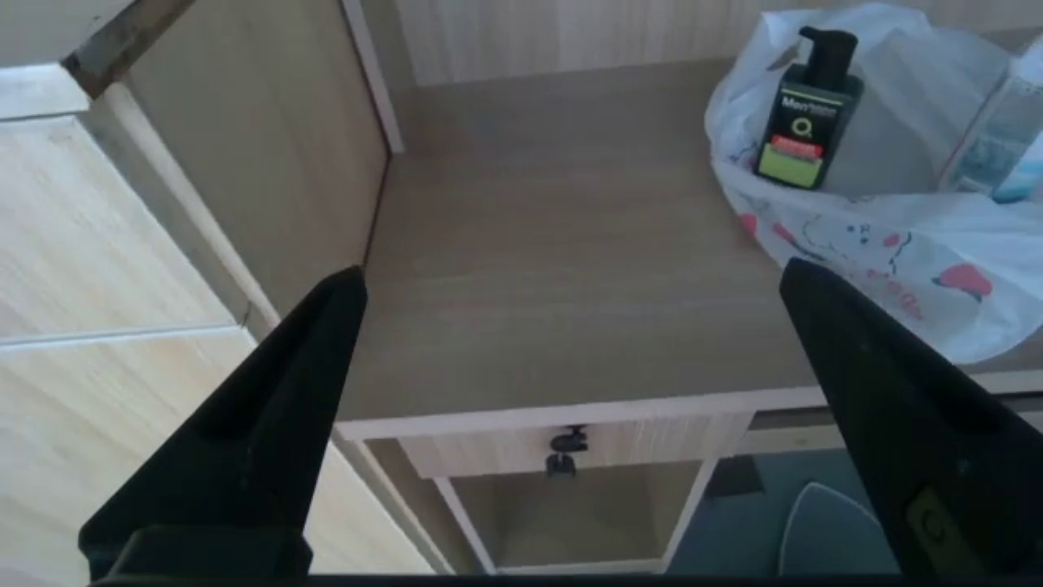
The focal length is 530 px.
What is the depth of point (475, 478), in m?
0.683
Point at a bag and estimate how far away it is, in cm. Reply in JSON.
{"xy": [936, 251], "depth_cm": 31.3}
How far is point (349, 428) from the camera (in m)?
0.385
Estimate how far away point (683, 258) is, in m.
0.439
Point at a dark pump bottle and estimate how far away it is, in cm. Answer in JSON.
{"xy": [820, 92], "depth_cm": 40.6}
